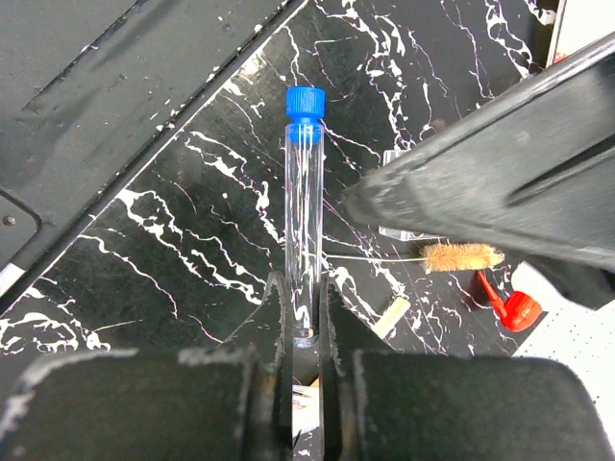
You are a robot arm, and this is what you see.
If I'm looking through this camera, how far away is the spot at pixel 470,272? approx. 0.406 m
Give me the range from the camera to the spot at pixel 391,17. approx. 0.309 m
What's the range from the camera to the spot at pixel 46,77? approx. 0.218 m
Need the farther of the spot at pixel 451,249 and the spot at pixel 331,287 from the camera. the spot at pixel 451,249
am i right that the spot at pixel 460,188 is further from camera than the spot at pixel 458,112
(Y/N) N
